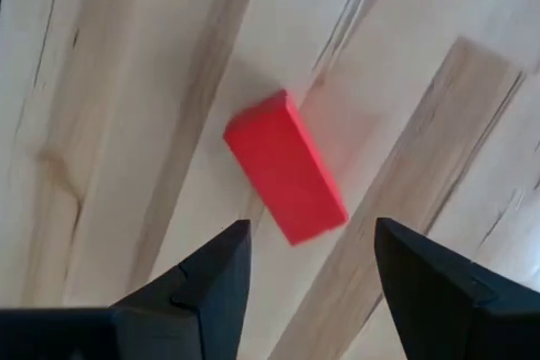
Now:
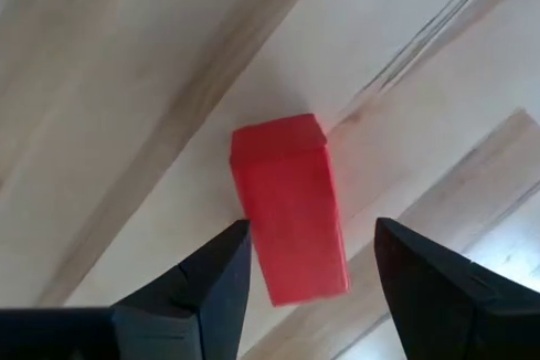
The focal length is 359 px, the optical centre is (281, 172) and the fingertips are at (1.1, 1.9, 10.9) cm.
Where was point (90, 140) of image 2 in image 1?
[133, 150]
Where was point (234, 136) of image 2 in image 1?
[230, 120]
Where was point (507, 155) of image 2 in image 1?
[465, 79]
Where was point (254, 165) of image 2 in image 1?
[245, 141]
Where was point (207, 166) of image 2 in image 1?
[217, 153]
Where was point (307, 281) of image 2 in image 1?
[314, 220]
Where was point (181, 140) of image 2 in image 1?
[195, 136]
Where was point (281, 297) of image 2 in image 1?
[296, 238]
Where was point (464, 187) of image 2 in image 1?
[437, 116]
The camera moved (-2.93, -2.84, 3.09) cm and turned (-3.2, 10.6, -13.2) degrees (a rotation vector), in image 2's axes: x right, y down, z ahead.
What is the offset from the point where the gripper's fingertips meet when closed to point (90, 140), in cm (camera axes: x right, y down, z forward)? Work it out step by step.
Same point in image 1: (133, 150)
Lens distortion: small
Without the rotation = (133, 150) rotated by (3.2, -10.6, 13.2) degrees = (60, 82)
Disparity in y = 82 - 140 = -58 px
Pixels from centre = 82 - 172 = -90 px
Depth = (focal length · move down - pixels from centre · move ahead) / disparity = (359 · (-2.84) - (-90) · 3.09) / (-58) = (-1019.56 - (-278.1)) / (-58) = -741.46 / (-58) = 12.8 cm
Right of the camera = (x - centre x) · depth / focal length = (90 - 281) · 12.8 / 359 = -6.8 cm
Down from the camera = (y - centre y) · depth / focal length = (140 - 172) · 12.8 / 359 = -1.1 cm
Offset = (right, down, depth) - fingertips = (-6.8, -1.1, 12.8) - (1.1, 1.9, 10.9) = (-7.9, -3.0, 1.9) cm
Would closing now pinch that exact spot? no
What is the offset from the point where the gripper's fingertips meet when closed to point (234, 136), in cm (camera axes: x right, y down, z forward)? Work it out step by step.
Same point in image 1: (230, 120)
Lens distortion: small
Without the rotation = (230, 120) rotated by (3.2, -10.6, 13.2) degrees = (176, 78)
Disparity in x = 176 - 234 = -58 px
Pixels from centre = 176 - 281 = -105 px
Depth = (focal length · move right - pixels from centre · move ahead) / disparity = (359 · (-2.93) - (-105) · 3.09) / (-58) = (-1051.87 - (-324.45)) / (-58) = -727.42 / (-58) = 12.5 cm
Right of the camera = (x - centre x) · depth / focal length = (234 - 281) · 12.5 / 359 = -1.6 cm
Down from the camera = (y - centre y) · depth / focal length = (136 - 172) · 12.5 / 359 = -1.3 cm
Offset = (right, down, depth) - fingertips = (-1.6, -1.3, 12.5) - (1.1, 1.9, 10.9) = (-2.7, -3.2, 1.6) cm
Would closing now pinch that exact spot? no
